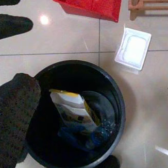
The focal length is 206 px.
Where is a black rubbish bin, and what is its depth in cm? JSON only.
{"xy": [121, 107], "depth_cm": 46.4}
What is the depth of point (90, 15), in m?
0.786
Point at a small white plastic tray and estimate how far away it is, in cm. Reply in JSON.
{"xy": [133, 48], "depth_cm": 74.2}
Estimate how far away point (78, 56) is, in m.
0.760
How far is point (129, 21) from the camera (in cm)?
77.8
